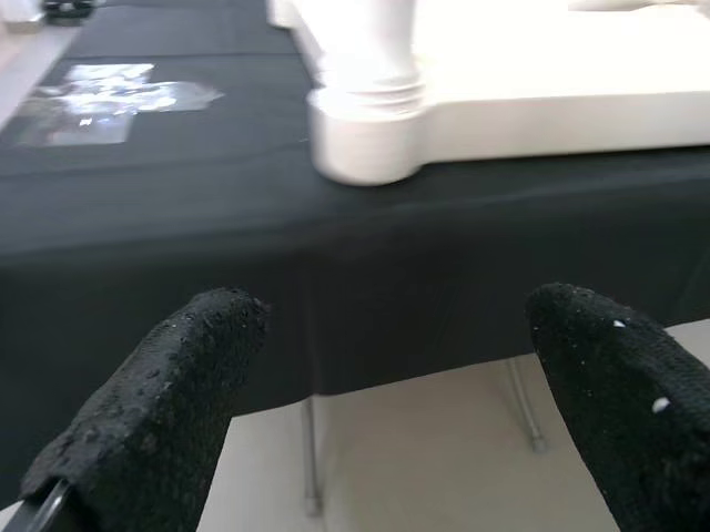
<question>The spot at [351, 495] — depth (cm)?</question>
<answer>80.2</answer>
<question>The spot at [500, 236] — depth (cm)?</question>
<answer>20.7</answer>
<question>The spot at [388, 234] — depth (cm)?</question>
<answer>19.3</answer>
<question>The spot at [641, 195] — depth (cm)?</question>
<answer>22.4</answer>
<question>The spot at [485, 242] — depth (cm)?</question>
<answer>20.6</answer>
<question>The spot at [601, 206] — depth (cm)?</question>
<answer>21.7</answer>
